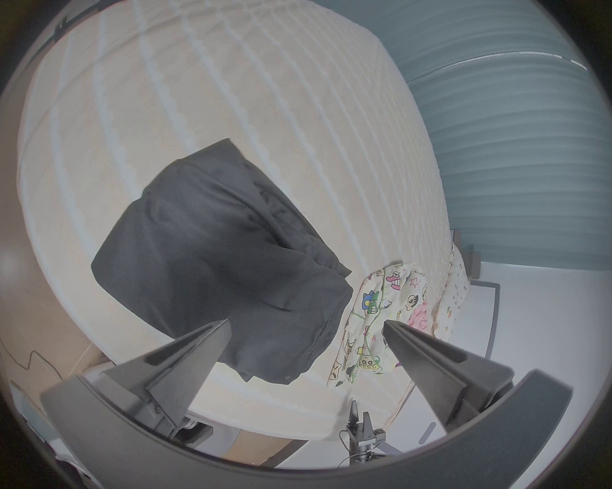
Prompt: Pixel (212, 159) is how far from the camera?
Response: 15.1 cm

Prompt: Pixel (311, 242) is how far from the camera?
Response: 23.3 cm

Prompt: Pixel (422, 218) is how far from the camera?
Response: 55.5 cm

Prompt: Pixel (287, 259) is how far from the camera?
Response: 20.1 cm

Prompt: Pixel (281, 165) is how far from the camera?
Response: 21.8 cm

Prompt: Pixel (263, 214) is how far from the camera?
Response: 17.3 cm

